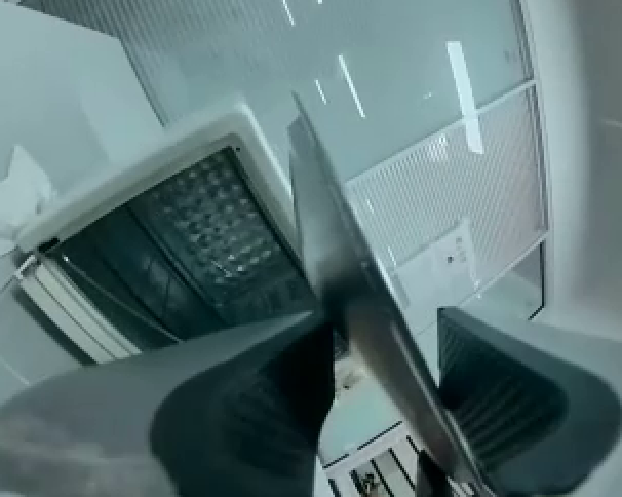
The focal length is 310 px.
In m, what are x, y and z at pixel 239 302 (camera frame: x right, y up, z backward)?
(-0.135, -0.104, -0.614)

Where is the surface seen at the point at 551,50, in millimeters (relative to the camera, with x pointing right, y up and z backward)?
(1250, 976, -1073)

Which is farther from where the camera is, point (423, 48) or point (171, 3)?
point (423, 48)

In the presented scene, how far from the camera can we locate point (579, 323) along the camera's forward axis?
2.052 metres

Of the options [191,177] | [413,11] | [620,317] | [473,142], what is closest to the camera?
[191,177]

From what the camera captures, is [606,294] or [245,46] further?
[606,294]

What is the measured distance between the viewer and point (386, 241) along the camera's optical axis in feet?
4.418

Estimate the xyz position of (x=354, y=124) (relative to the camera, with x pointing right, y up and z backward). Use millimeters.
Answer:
(148, 445, -1052)

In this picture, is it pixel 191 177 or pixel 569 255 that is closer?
pixel 191 177

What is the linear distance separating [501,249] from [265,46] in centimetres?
163.1

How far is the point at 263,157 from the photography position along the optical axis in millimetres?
264

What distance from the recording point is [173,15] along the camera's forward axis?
75.0 cm

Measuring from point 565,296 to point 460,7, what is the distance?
2.499 meters

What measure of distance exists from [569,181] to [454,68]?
1.278m

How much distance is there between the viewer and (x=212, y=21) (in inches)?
30.77

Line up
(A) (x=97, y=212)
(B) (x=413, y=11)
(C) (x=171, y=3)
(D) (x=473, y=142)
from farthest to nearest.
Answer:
(D) (x=473, y=142)
(B) (x=413, y=11)
(C) (x=171, y=3)
(A) (x=97, y=212)

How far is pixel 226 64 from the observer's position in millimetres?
861

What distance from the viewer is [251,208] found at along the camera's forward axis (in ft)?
1.791

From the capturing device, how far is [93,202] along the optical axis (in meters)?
0.247

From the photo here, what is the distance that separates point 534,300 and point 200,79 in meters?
2.584

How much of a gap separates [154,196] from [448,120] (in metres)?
1.140

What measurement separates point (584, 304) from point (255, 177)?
306.7 cm

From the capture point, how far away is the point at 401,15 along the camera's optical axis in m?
0.869
